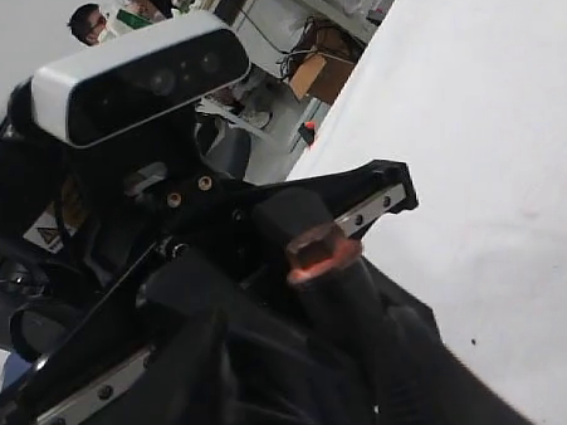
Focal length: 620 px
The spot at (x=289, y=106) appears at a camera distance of 337 centimetres.
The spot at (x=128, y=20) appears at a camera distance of 294 centimetres.
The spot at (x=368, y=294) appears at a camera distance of 15 centimetres.
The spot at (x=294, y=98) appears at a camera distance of 335 centimetres.
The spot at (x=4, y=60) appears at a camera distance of 338 centimetres.
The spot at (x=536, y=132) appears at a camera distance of 39 centimetres.
